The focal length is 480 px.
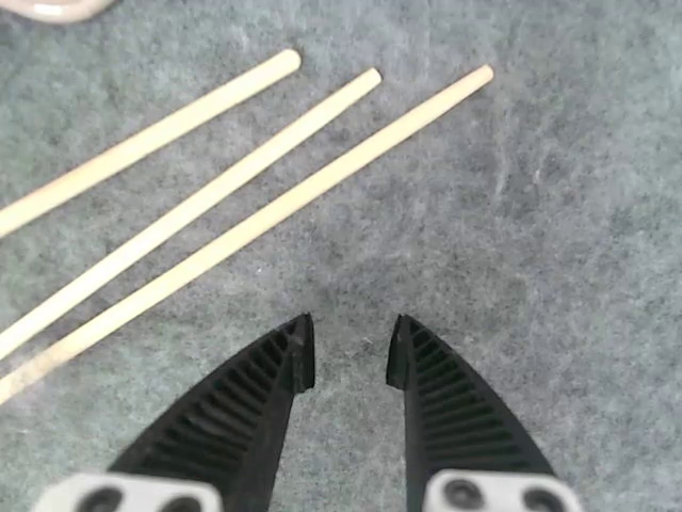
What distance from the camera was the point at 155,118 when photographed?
0.130 metres

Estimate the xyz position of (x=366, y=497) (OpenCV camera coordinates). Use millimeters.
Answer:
(9, 75, 149)

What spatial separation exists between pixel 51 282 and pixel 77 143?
1.51 inches

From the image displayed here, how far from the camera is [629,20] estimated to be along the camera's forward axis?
136 mm

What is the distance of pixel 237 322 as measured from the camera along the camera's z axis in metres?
0.138

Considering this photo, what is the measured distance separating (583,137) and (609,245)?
33mm

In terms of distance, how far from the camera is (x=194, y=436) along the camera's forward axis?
8.7 centimetres

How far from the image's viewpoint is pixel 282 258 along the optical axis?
13.8cm

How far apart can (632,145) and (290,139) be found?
0.099 metres

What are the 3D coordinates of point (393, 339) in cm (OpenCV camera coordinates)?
(1.6, 2.4, 13.1)

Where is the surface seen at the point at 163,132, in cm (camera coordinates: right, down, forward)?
(-4.6, -3.2, 13.0)

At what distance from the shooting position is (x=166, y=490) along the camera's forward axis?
0.235ft

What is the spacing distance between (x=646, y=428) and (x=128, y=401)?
0.159m

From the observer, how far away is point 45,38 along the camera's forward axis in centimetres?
12.5

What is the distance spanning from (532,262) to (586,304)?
2.2 centimetres

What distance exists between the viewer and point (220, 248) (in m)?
0.135

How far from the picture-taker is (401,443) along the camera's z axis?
0.483ft

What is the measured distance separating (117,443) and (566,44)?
170 mm
